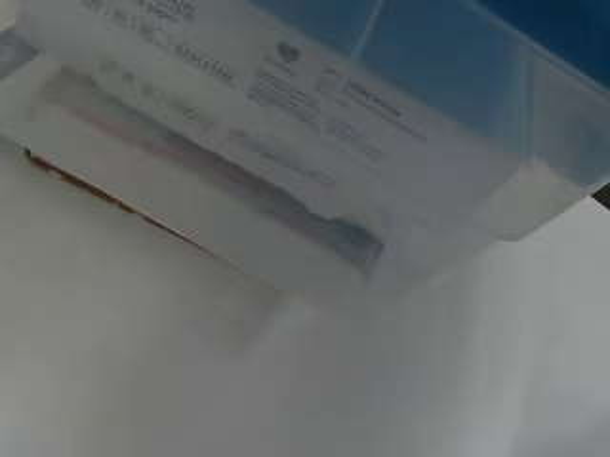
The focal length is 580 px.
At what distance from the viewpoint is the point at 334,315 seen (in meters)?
0.322

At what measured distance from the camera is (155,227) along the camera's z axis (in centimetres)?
30.1

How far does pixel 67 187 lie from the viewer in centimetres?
29.0
